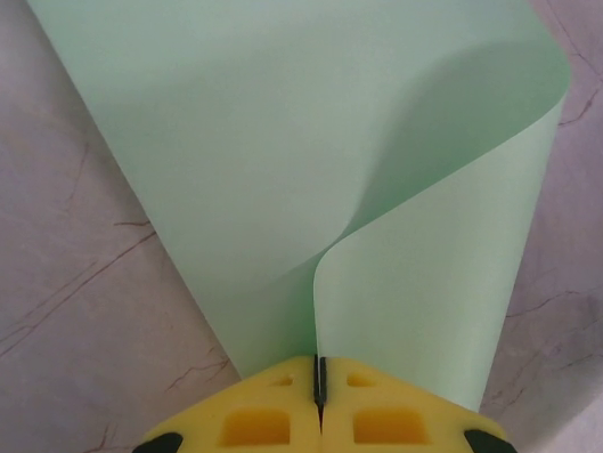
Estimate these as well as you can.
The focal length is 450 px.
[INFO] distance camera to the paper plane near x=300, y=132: 9 centimetres.
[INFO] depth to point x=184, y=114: 8 centimetres.
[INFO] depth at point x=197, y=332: 8 centimetres.
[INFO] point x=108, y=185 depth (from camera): 7 centimetres.
